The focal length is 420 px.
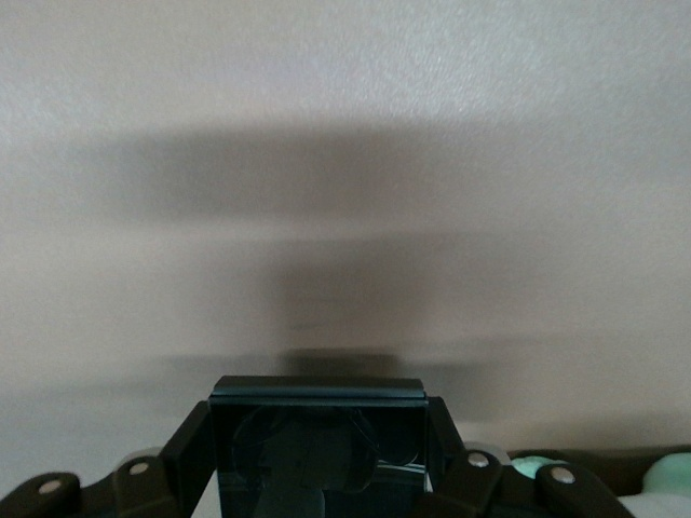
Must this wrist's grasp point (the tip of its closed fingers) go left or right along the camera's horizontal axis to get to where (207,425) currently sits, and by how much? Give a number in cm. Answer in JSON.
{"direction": "left", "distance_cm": 3.6}

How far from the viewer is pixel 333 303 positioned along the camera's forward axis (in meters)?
0.158

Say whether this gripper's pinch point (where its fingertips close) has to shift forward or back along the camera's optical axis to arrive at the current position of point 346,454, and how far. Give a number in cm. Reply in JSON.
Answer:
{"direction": "back", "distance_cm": 2.5}

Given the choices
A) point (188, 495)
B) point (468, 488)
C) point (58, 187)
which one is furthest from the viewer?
point (58, 187)

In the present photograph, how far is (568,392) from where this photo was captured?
0.162 metres

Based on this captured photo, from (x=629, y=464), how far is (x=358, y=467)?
118mm

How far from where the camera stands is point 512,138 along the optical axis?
135mm

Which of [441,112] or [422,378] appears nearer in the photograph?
[441,112]

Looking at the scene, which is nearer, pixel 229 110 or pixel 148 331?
pixel 229 110

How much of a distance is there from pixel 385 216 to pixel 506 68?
0.060 metres

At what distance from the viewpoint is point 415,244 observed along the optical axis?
0.486 feet

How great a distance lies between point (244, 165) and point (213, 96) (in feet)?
0.079

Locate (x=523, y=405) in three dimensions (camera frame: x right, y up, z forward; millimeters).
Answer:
(70, -58, 165)

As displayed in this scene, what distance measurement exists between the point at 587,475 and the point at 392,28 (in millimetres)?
133

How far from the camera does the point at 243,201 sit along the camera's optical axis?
0.148 meters

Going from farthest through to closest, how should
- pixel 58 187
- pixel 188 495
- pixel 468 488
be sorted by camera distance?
1. pixel 58 187
2. pixel 188 495
3. pixel 468 488

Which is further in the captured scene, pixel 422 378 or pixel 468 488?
pixel 422 378

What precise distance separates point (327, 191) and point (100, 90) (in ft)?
0.273

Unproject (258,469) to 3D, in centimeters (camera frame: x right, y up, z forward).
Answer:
(-3.1, -7.2, 14.2)

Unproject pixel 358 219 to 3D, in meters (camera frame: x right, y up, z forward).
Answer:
(0.004, 0.014, 0.147)

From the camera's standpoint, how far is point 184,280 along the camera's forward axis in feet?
0.520

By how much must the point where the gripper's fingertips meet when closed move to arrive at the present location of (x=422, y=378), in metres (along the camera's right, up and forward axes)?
(0.040, 0.013, 0.001)

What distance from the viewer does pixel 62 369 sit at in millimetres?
175

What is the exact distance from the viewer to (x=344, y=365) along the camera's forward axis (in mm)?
166

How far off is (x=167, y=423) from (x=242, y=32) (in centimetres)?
15.7

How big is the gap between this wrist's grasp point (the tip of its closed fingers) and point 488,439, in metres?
0.071

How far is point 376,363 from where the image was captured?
16.4 centimetres
